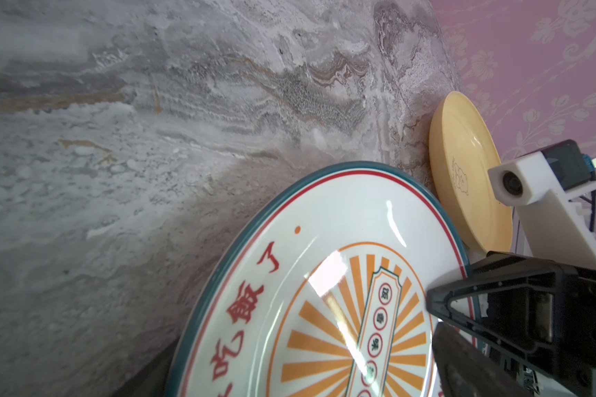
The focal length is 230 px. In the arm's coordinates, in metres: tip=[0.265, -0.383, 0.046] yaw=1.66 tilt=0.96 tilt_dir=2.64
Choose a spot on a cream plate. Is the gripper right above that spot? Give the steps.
Cream plate: at (307, 333)
Spot straight below the gripper: (290, 327)
Offset right in the image ≈ 0.011 m
Offset up in the image ≈ -0.004 m
Image right, in the arm's axes = (cos(yaw), sin(yaw)) = (cos(1.66), sin(1.66)) = (-0.089, 0.996)
Image up, in the arm's axes = (-sin(yaw), cos(yaw)) = (-0.996, -0.089)
Move = offset right × image right + offset up × image up = 0.011 × (-0.089, 0.996) + (-0.004) × (-0.996, -0.089) = (0.003, 0.011) m
New position = tip + move = (0.265, -0.383) + (0.003, 0.011) = (0.268, -0.372) m
Distance to move = √(0.003² + 0.011²) = 0.011 m
Lined up (within 0.02 m)? 0.011 < 0.02, so yes
